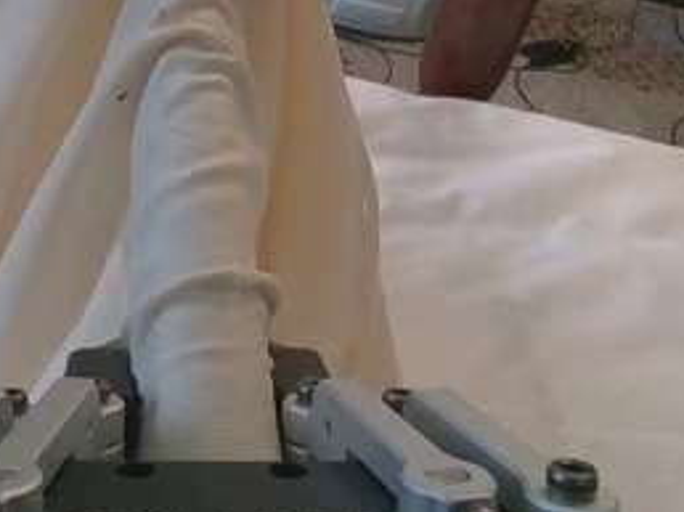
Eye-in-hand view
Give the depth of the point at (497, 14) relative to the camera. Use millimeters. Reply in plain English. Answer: The range from the camera to the point at (497, 14) is 1102 mm.
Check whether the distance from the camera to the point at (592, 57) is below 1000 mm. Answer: no
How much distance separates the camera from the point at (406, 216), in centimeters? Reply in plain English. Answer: The point at (406, 216) sits 80.8 cm from the camera.
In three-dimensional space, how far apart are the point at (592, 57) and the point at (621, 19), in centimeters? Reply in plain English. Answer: In the real scene, the point at (592, 57) and the point at (621, 19) are separated by 41.9 cm, point to point.
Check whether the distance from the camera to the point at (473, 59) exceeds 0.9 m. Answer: yes
